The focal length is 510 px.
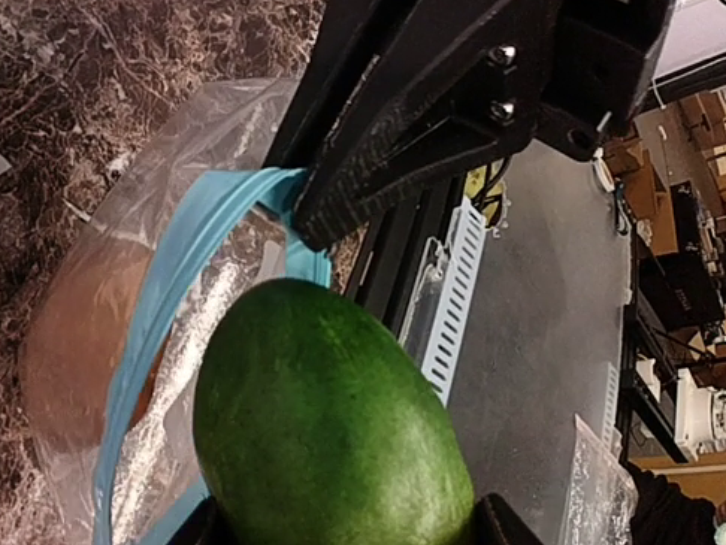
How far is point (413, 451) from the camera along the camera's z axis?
79 mm

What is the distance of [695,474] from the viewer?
66.35 inches

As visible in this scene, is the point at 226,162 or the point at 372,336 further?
the point at 226,162

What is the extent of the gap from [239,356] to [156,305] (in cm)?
2.2

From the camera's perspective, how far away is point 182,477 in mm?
244

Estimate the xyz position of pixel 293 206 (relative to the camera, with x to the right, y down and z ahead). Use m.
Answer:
(-0.015, -0.014, 0.112)

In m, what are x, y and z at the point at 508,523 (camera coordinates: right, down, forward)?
(0.026, 0.044, 0.080)

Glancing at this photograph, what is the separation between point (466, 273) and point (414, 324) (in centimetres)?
8.8

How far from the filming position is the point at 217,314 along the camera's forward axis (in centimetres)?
27.8

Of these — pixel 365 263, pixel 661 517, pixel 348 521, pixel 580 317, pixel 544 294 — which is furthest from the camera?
pixel 661 517

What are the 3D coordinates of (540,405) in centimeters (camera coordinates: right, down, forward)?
(18.4, 13.8, 49.9)

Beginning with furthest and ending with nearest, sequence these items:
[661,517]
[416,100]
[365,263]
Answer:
[661,517]
[365,263]
[416,100]

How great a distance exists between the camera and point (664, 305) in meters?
3.40

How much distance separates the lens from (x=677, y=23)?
53.2cm

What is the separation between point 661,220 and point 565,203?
3.12m

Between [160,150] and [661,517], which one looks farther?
[661,517]

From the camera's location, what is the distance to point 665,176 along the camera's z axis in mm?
3613

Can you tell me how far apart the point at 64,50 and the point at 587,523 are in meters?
0.68

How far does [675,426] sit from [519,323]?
0.58m

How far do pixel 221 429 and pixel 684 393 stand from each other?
1.01 m

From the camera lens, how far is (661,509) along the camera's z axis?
792 mm

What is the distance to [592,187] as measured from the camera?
2.421 ft

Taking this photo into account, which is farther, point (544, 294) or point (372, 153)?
point (544, 294)
